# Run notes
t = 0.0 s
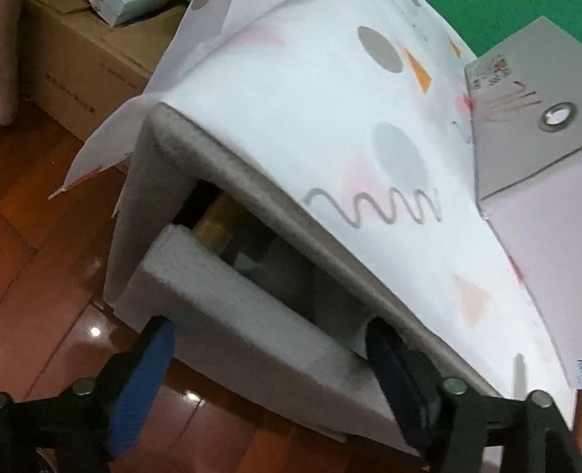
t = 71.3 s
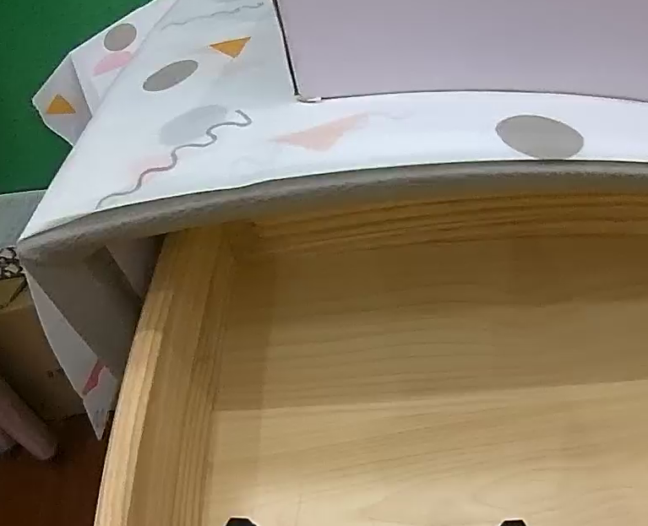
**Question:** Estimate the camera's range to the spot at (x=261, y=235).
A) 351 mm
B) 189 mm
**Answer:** A

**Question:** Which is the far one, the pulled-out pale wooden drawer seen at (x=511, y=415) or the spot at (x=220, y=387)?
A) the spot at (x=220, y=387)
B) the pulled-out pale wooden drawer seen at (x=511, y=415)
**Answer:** A

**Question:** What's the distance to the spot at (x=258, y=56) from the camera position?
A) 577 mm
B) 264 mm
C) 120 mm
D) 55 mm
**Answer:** B

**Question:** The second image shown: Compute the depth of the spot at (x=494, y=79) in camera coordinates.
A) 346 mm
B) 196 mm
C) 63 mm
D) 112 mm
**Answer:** B

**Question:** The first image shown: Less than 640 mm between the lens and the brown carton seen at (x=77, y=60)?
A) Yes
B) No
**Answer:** A

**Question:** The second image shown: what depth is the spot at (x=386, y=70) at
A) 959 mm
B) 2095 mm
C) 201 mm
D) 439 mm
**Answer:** C

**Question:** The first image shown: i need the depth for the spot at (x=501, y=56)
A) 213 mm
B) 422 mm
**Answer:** A

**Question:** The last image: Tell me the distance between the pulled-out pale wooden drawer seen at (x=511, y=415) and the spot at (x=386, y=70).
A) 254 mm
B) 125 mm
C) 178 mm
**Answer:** C

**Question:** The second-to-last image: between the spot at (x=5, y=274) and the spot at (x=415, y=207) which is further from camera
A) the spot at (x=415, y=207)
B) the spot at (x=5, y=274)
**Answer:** B

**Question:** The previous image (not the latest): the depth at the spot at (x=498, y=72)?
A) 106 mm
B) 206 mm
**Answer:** B

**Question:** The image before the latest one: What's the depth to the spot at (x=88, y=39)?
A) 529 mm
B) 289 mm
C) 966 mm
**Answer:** B

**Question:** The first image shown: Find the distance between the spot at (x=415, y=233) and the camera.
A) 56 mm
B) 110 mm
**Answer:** B

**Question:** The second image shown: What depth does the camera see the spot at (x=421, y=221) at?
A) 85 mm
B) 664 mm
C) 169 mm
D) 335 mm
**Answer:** D

